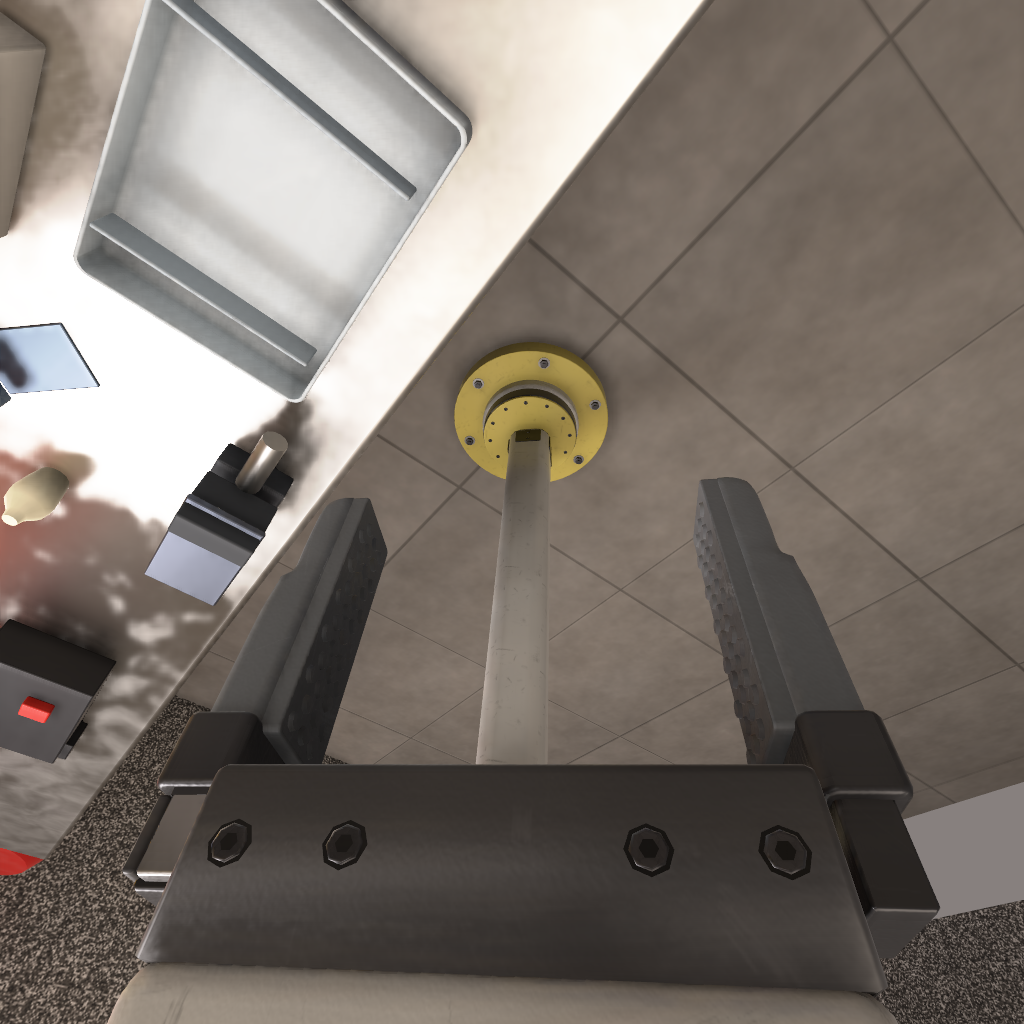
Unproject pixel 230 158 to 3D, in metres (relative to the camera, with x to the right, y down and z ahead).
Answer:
(-0.171, -0.215, 0.363)

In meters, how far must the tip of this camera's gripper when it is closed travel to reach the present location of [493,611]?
0.835

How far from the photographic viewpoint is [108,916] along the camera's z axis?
1.845m

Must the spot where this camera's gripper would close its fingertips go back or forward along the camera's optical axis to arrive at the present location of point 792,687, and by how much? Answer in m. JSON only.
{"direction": "back", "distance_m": 0.048}

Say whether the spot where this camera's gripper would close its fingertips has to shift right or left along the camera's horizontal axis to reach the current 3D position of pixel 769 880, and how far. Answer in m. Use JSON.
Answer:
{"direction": "right", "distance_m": 0.020}

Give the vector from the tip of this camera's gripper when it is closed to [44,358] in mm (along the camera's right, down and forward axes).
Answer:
(-364, -119, 329)

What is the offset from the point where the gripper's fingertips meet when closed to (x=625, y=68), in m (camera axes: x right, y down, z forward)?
(0.058, -0.244, 0.197)

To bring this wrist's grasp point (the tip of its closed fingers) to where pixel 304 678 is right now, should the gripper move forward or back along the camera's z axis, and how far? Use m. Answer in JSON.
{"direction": "back", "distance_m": 0.035}

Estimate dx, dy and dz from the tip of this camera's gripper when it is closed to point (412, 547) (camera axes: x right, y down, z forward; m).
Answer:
(-0.296, 0.103, 1.616)

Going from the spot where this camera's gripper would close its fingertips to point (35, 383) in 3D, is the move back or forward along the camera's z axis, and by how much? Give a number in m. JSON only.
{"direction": "forward", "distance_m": 0.344}

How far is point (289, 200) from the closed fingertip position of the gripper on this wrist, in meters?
0.348

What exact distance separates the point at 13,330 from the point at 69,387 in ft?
0.167

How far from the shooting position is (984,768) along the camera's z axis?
7.727ft

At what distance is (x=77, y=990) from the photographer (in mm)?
1713

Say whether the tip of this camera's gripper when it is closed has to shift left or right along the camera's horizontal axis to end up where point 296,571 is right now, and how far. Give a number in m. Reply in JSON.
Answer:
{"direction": "left", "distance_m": 0.045}

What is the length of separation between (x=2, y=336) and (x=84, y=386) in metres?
0.060

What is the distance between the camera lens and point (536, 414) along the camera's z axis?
1.309 meters

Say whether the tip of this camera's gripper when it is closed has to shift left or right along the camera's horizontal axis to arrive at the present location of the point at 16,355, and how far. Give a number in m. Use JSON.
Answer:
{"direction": "left", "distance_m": 0.385}

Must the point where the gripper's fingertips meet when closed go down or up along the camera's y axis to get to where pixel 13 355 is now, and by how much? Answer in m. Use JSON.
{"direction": "up", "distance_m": 0.121}

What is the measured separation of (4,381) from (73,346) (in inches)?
3.09
